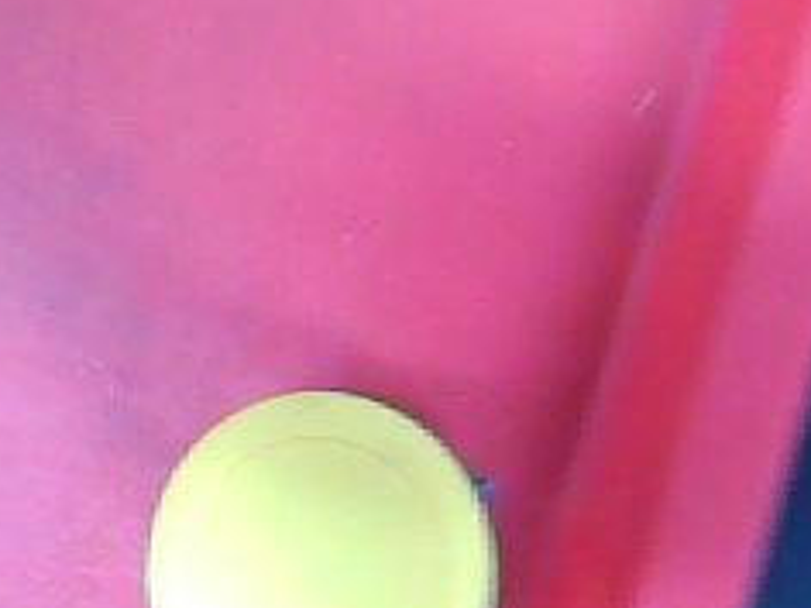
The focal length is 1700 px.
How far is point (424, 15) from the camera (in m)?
0.284
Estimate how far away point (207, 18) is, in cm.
28.7
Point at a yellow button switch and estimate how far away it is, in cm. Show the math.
Pixel: (324, 551)
Edge pixels: (149, 573), (496, 573)
Size in pixels = 496 − 149 = 347 px
Real size ≈ 4.0 cm
Distance from the camera = focal length × real size ÷ size in pixels = 1700 × 4.0 ÷ 347 = 19.6 cm
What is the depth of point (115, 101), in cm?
28.5
